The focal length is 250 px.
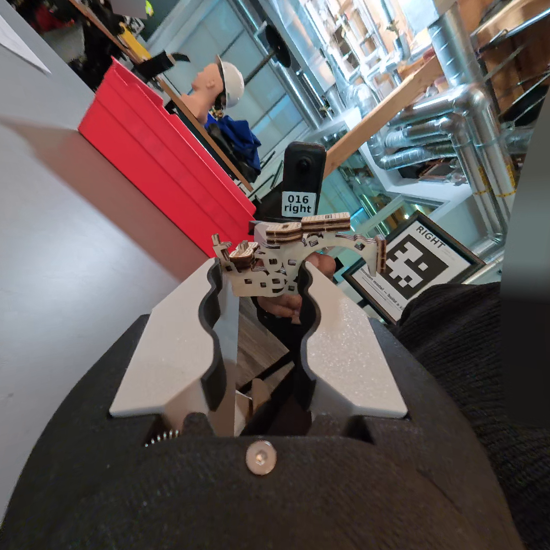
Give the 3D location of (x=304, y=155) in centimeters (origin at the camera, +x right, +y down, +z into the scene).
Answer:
(3.0, -12.5, 27.6)

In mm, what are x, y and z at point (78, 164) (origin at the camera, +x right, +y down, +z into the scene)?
(-227, -126, 287)

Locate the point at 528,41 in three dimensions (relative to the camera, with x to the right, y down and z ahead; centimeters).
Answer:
(215.5, -198.2, 235.1)

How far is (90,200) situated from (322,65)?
212.16 inches

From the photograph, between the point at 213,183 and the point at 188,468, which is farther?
the point at 213,183

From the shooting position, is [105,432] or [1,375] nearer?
[105,432]

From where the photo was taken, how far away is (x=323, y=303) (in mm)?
100

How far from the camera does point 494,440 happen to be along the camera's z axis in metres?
0.191

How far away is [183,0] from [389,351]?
7.650 metres

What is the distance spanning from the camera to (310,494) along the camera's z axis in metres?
0.044

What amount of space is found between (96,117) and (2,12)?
31.2 centimetres

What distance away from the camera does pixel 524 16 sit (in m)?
2.008

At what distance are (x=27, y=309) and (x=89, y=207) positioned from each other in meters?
0.151

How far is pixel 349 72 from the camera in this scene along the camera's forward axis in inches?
154.99

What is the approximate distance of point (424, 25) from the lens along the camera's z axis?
6.944 ft

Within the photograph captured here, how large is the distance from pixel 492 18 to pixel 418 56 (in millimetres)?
532

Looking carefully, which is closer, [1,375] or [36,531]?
[36,531]

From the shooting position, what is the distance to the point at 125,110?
13.06 inches

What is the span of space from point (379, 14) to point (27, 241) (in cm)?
455.9

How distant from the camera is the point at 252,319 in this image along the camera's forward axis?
8.062 feet

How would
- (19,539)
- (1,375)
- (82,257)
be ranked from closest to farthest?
(19,539), (1,375), (82,257)

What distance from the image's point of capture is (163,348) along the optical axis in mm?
76

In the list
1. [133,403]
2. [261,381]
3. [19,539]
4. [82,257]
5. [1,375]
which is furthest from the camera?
[261,381]
